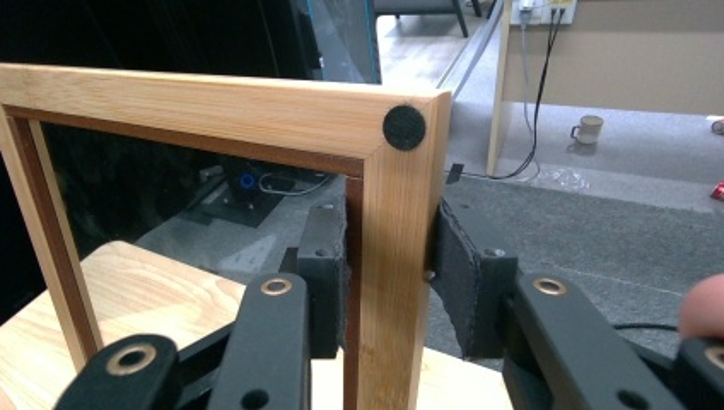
Which is the more faraway one, the spot at pixel (x=552, y=236) or the spot at pixel (x=598, y=304)?
The more distant is the spot at pixel (x=552, y=236).
How far does the spot at pixel (x=163, y=368) lie from the point of view of this shot? (Unit: inches)
The spot at pixel (x=163, y=368) sits about 2.1 inches away.
I want to know how far the spot at pixel (x=711, y=272) is from the camera. (Unit: inches)
I'd estimate 42.2 inches.
Is the spot at pixel (x=617, y=175) less than 140 inches out from the lens? Yes or no?
yes
Quick one: depth of the spot at pixel (x=591, y=147)? (Unit: inches)
About 62.3 inches.
What depth would a depth sensor at the camera report for the spot at pixel (x=40, y=364)? (Unit: inches)
Around 14.8 inches.
